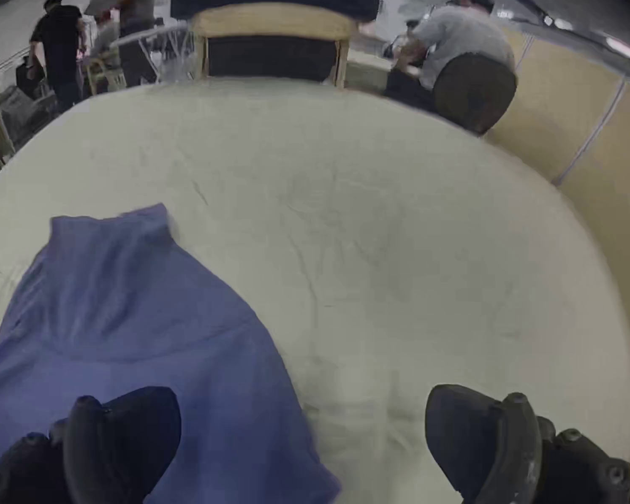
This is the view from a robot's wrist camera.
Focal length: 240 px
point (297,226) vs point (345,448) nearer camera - point (345,448)
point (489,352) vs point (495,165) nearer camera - point (489,352)
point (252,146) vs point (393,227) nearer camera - point (393,227)
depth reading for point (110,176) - 21.7 centimetres
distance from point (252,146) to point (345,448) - 31.8 centimetres
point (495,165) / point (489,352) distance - 51.6 centimetres
